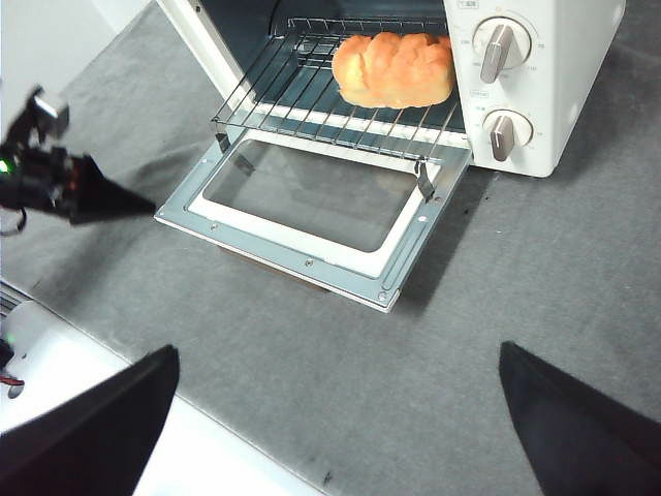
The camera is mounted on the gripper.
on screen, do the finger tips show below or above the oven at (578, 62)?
In the 2D image, the finger tips are below the oven at (578, 62).
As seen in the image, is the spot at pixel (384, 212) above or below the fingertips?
The spot at pixel (384, 212) appears above the fingertips in the image.
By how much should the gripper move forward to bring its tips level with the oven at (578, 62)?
10.0 in along the approach axis.
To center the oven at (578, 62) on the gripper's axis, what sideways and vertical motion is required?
Move the gripper 6.7 in to the right and 2.9 in up.
